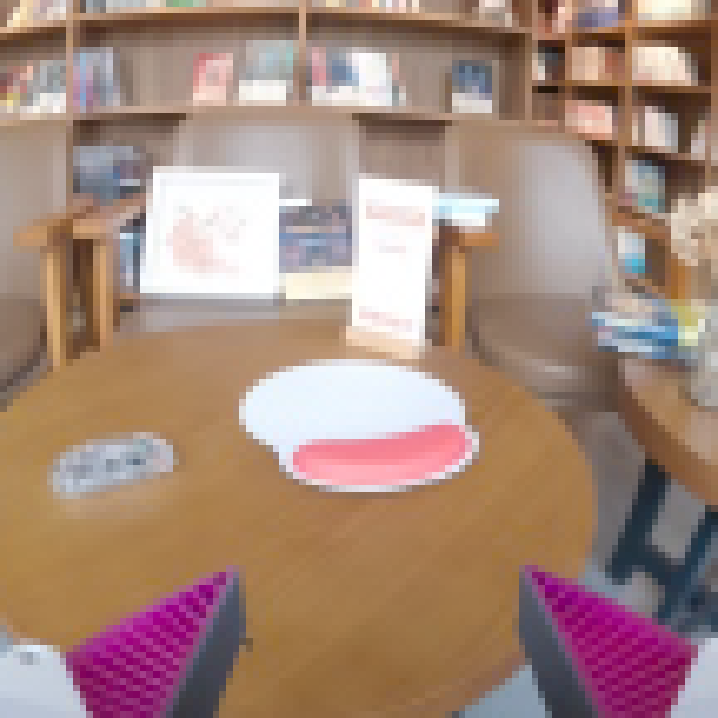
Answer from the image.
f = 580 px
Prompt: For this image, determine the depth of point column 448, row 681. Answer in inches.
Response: 12.5 in.

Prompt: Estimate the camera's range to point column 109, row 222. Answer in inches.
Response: 38.6 in.

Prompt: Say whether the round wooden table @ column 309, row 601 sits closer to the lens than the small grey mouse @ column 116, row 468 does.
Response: Yep.

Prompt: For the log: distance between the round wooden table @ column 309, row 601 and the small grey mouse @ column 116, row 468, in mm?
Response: 211 mm.

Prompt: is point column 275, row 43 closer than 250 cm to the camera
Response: Yep.

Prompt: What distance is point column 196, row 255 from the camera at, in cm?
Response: 120.3 cm.

